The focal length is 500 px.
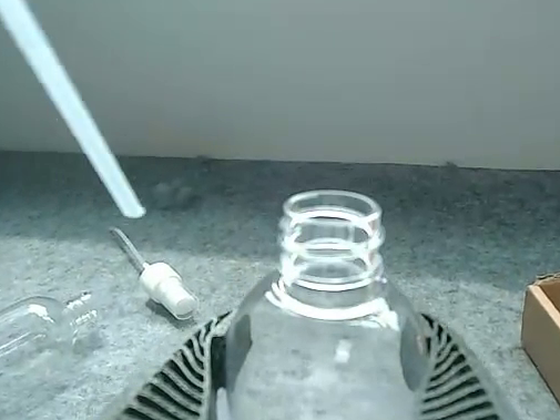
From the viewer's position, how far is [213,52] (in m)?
0.480

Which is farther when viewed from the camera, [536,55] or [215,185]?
[215,185]

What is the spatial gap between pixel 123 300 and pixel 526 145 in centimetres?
35.5

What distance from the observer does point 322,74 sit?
45.7 centimetres

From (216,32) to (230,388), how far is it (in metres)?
0.414

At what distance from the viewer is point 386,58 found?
16.97 inches

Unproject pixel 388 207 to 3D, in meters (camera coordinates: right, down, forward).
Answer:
(0.090, -0.002, 0.410)

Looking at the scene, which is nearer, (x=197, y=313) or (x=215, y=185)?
(x=197, y=313)

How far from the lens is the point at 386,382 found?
3.91 inches

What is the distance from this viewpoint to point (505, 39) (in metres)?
0.393

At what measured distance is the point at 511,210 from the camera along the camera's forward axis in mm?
383

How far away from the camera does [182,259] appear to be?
383 mm

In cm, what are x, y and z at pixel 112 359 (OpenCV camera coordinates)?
(-9.8, 8.8, 30.2)

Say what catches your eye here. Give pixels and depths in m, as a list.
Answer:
- uncapped bottle [18,333]: 0.335 m

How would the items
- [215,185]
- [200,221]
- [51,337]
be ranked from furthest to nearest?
1. [215,185]
2. [200,221]
3. [51,337]

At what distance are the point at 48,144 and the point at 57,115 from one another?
0.046 metres

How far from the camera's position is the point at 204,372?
10.4 centimetres

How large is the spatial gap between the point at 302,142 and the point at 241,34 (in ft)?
0.371
